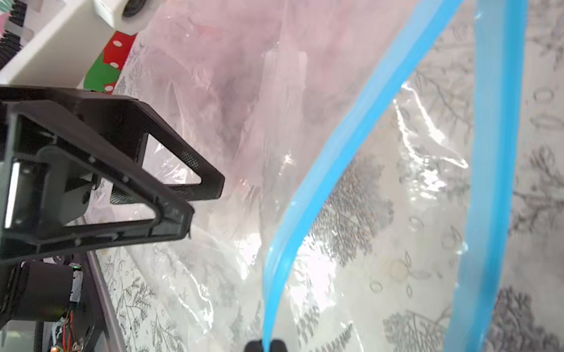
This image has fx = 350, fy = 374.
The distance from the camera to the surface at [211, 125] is thirty-three centimetres.
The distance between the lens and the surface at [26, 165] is fourteen centimetres.
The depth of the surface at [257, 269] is twenty-three centimetres.
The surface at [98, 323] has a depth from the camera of thirty-seven centimetres.
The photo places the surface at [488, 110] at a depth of sixteen centimetres.
